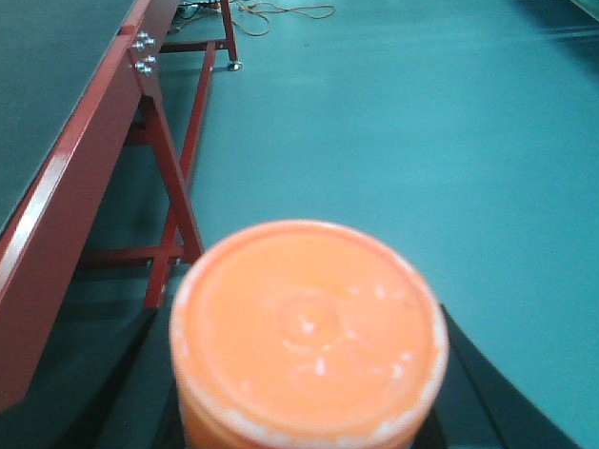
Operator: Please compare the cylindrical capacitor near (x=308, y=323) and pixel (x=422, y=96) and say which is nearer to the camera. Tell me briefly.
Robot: Should be the cylindrical capacitor near (x=308, y=323).
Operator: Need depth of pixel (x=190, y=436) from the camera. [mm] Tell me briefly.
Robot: Roughly 88 millimeters.
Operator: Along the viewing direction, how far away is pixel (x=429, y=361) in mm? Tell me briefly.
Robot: Estimated at 86 millimeters.
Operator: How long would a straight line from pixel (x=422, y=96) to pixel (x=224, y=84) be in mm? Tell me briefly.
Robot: 941 millimeters or so.
